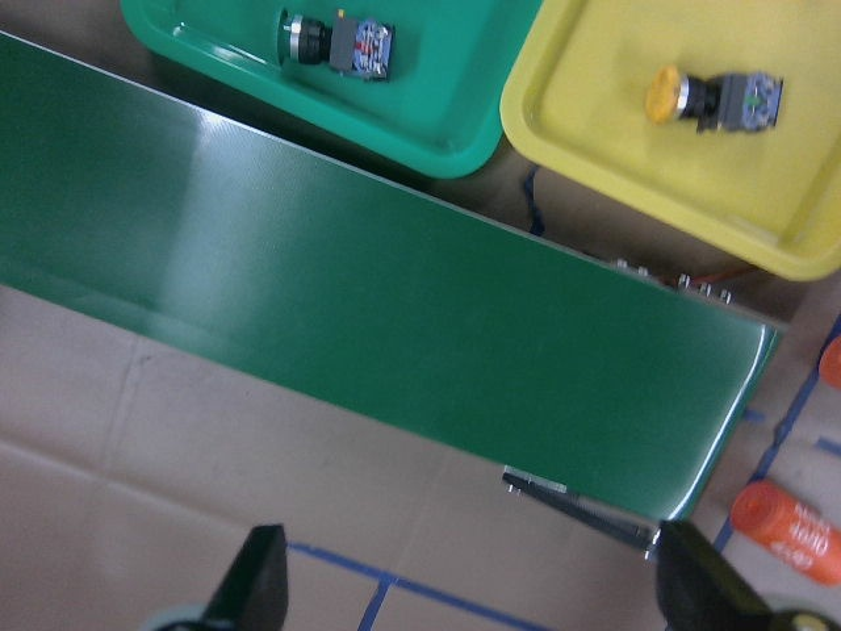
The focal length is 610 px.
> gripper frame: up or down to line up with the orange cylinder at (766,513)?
down
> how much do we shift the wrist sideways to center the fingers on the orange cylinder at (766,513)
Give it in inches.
right: 9.7 inches
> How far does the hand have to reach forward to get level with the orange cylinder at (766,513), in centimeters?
28.9 centimeters
